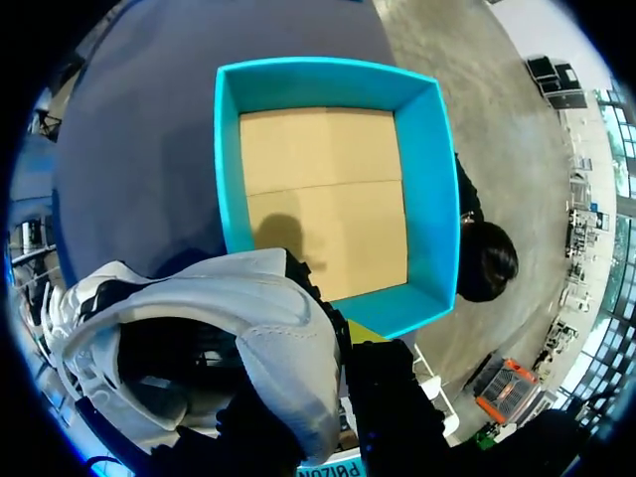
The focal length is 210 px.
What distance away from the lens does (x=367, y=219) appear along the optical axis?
369 millimetres

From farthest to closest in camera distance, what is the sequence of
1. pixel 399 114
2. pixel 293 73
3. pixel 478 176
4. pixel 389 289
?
pixel 478 176 → pixel 389 289 → pixel 399 114 → pixel 293 73

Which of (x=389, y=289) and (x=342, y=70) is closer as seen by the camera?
(x=342, y=70)

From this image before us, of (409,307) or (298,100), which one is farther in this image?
(409,307)

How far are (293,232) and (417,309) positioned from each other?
24.3 centimetres

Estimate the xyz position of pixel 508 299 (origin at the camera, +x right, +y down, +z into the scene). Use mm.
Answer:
(2368, 743, 1993)

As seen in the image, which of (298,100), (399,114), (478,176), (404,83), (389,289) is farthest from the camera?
(478,176)

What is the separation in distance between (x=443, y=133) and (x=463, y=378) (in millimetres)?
3304

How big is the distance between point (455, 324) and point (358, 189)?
1972mm

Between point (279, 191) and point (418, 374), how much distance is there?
2.10 m

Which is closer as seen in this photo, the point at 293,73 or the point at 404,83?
the point at 293,73

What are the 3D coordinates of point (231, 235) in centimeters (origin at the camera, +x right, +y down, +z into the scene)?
(-10.0, -0.9, 19.0)

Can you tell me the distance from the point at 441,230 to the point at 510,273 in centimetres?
26.0

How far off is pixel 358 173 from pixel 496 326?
304.8 centimetres

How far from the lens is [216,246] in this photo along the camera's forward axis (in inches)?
12.33

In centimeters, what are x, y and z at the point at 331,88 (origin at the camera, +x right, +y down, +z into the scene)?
(-0.1, -22.8, 24.6)

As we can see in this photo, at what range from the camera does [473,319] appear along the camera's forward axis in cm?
177.5

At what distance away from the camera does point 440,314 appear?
0.29 metres

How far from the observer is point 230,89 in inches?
7.40

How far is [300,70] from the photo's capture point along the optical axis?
0.18 m

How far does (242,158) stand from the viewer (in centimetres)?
29.5

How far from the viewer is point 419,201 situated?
1.105 ft

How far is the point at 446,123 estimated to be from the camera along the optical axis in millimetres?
227
